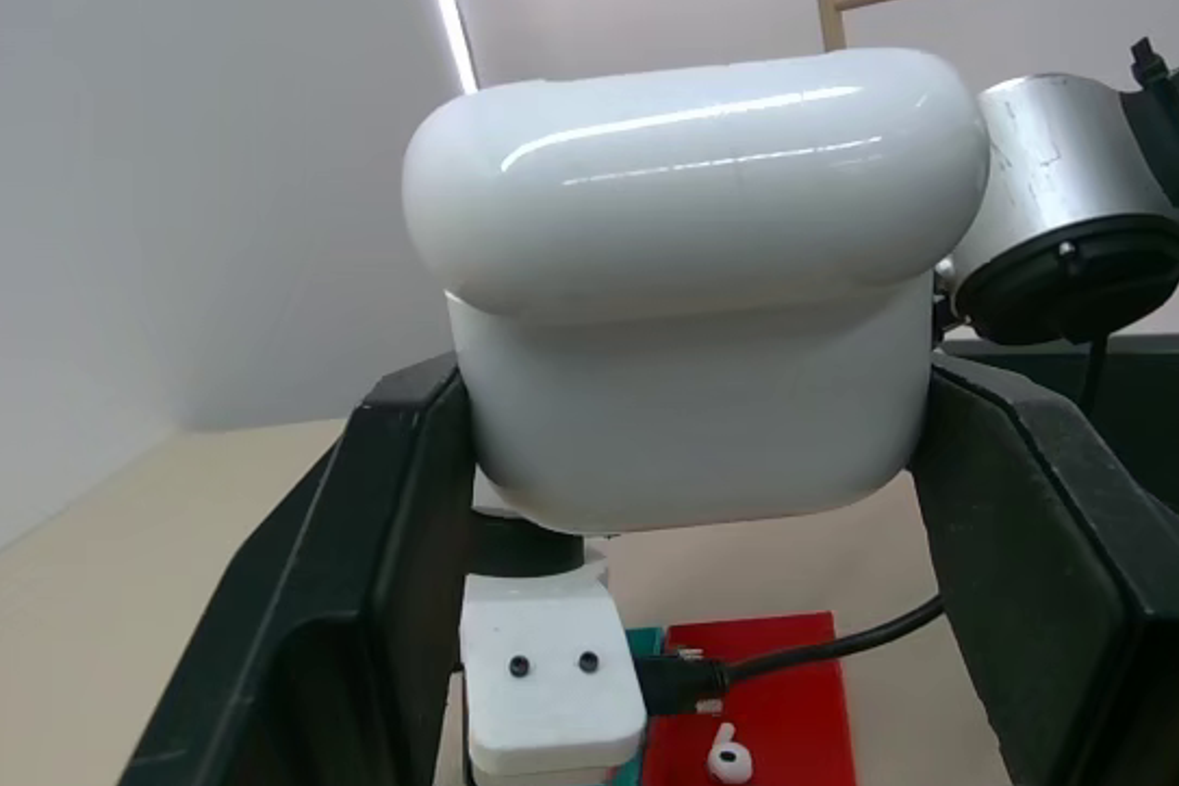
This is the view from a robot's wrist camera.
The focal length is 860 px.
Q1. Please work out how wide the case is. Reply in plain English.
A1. Looks like 4.6cm.

